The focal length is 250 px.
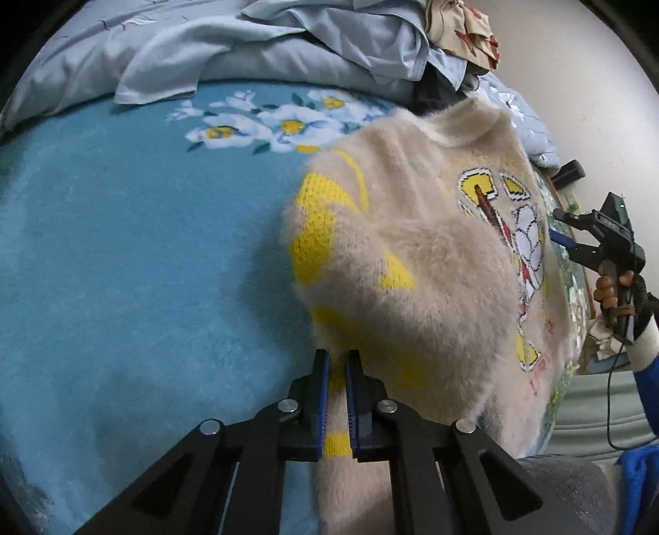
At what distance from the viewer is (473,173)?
0.24 meters

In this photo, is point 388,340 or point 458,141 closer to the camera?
point 388,340

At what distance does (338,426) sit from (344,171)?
5.68 inches

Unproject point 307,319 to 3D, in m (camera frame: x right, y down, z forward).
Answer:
(-0.016, 0.019, 0.154)

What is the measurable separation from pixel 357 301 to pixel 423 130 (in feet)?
0.76

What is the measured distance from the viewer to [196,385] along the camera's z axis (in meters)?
0.12

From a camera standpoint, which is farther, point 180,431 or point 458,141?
point 458,141

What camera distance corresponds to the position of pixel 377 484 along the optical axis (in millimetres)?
124

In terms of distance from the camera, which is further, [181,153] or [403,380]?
[181,153]

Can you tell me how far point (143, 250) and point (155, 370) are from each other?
0.07m

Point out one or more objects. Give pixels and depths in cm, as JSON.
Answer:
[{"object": "fuzzy beige sweater", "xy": [445, 264], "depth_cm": 11.3}]

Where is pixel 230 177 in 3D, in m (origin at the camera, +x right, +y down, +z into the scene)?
(-0.073, -0.080, 0.158)

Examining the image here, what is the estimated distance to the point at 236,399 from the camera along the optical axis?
124mm

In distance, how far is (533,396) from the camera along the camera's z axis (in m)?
0.21

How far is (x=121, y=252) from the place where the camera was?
113 mm

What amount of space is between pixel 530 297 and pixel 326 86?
0.35 meters

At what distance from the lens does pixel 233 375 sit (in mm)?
127

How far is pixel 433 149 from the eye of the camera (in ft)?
0.73
